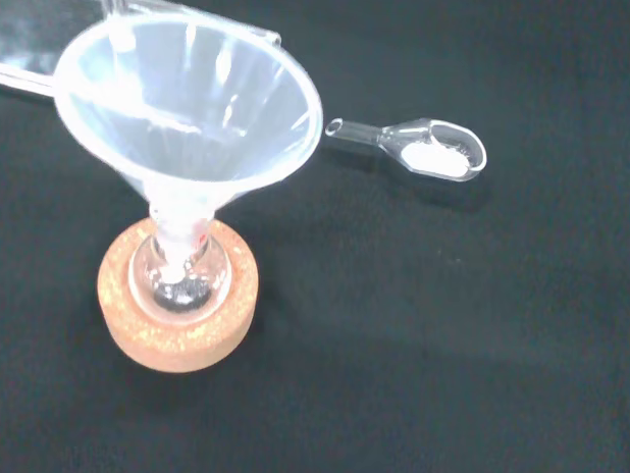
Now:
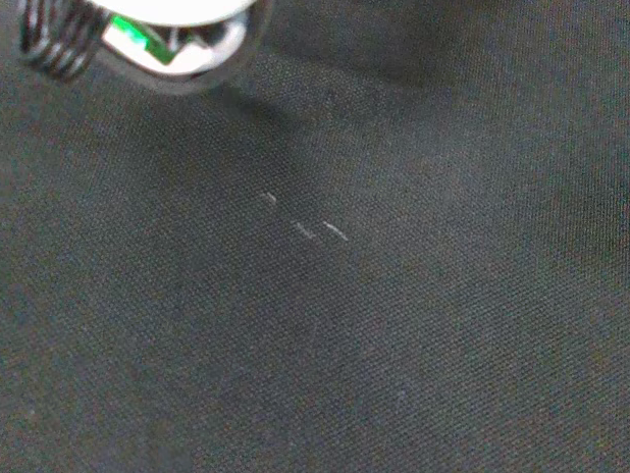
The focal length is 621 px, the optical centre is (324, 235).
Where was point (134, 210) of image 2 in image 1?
[402, 251]
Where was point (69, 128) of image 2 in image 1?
[376, 226]
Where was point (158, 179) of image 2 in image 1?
[407, 241]
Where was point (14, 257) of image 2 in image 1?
[372, 267]
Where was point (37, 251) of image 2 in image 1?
[378, 265]
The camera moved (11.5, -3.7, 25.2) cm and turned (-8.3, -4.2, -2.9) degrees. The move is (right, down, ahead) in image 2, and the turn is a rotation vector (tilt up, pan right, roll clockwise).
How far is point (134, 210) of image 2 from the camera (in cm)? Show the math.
Match in image 1: (402, 251)
Lens distortion: small
Corrected for the turn = (402, 251) rotated by (8.3, 4.2, 2.9) degrees = (451, 166)
Shift in x = 451 - 134 = 317 px
Pixels from centre = 451 - 324 = 127 px
Depth = (focal length × move right - pixels from centre × move ahead) / shift = (621 × 11.5 - 127 × 25.2) / 317 = (7141.5 - 3200.4) / 317 = 3941.1 / 317 = 12.4 cm
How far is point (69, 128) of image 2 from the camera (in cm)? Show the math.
Match in image 1: (376, 226)
Lens distortion: small
Corrected for the turn = (376, 226) rotated by (8.3, 4.2, 2.9) degrees = (426, 139)
Shift in x = 426 - 69 = 357 px
Pixels from centre = 426 - 324 = 102 px
Depth = (focal length × move right - pixels from centre × move ahead) / shift = (621 × 11.5 - 102 × 25.2) / 357 = (7141.5 - 2570.4) / 357 = 4571.1 / 357 = 12.8 cm
